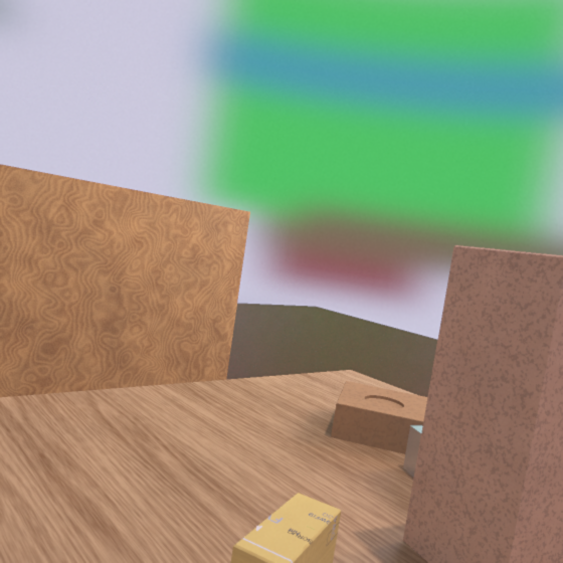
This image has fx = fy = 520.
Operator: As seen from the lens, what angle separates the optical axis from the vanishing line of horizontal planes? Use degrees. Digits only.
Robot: 4
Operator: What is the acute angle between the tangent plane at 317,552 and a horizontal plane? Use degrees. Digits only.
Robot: 90
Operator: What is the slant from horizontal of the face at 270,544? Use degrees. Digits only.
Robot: 0
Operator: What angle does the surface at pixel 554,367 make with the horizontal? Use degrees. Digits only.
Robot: 90
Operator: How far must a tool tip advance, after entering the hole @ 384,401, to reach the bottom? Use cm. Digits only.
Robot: 0.3
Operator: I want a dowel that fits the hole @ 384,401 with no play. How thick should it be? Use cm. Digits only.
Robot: 3.9
